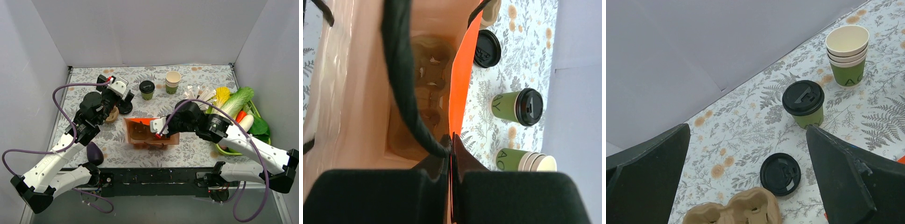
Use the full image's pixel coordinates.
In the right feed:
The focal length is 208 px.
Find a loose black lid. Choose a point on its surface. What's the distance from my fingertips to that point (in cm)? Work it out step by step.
Where the fingertips would meet: at (748, 129), depth ≈ 14.9 cm
Loose black lid: at (780, 174), depth ≈ 46.7 cm
Forward = object depth − fingertip depth = 46.7 − 14.9 = 31.8 cm
Right of the fingertips ≈ 7.1 cm
Down from the fingertips ≈ 13.9 cm
Distance = √(forward² + right² + down²) = √(31.8² + 7.1² + 13.9²) = 35.4 cm
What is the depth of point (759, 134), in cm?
57.3
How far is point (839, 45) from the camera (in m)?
0.471
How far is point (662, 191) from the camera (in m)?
0.105
